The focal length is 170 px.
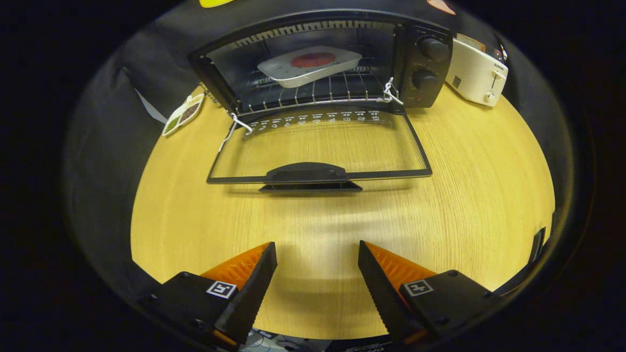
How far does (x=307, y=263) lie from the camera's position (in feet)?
0.555

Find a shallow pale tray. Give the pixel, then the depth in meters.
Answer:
(308,67), 0.217 meters

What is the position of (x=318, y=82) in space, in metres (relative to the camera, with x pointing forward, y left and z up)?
(0.211, -0.007, 0.149)

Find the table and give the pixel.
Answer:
(479, 194)

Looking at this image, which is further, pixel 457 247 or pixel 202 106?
pixel 202 106

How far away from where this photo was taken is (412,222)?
16.4cm

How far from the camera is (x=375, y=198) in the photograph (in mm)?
190

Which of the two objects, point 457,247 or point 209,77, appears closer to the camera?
point 457,247

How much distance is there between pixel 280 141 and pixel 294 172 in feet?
0.321

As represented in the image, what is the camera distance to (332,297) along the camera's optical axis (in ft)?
0.463

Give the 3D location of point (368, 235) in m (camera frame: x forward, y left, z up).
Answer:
(0.170, -0.059, -0.073)

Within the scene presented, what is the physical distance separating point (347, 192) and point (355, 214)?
0.105 ft

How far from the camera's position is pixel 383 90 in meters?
0.182

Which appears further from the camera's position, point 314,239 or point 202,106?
point 202,106

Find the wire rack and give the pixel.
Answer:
[315,90]

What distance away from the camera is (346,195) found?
19.9 centimetres

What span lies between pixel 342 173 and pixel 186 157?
12.58 inches

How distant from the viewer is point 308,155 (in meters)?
0.233

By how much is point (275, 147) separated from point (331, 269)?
0.200 meters

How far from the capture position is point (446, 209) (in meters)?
0.159
